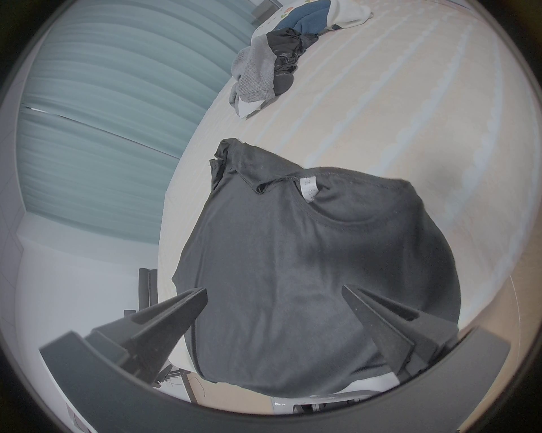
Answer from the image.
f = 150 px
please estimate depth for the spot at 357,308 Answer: 6.8 centimetres.
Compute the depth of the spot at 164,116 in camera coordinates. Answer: 102.6 centimetres.
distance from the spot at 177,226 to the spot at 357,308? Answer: 70.7 centimetres.
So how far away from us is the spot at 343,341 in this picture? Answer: 10.4 centimetres.
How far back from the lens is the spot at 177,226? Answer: 59.5 centimetres.
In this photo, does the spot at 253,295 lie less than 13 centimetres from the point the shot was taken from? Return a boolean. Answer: False
